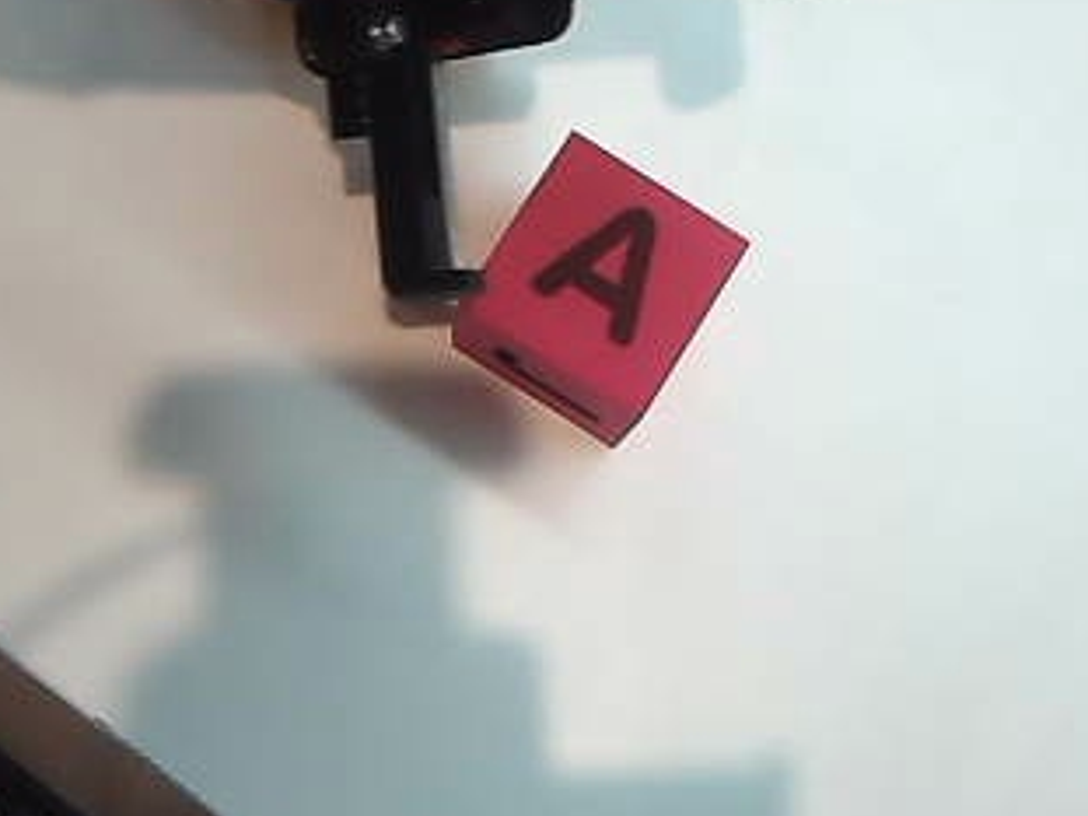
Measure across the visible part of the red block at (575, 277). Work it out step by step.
True span ≈ 5.0 cm
Opposite edges: (504, 233), (685, 346)
Apparent span = √((685 - 504)² + (346 - 233)²) = 213 px
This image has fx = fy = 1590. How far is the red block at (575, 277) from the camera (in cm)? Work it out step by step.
Distance = focal length · true span / apparent span = 1590 · 5.0 / 213 = 37.3 cm
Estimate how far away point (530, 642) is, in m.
0.40
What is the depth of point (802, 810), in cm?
40.0
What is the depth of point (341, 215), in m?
0.42
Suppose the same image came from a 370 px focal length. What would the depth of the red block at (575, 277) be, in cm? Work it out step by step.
Distance = focal length · true span / apparent span = 370 · 5.0 / 213 = 8.7 cm
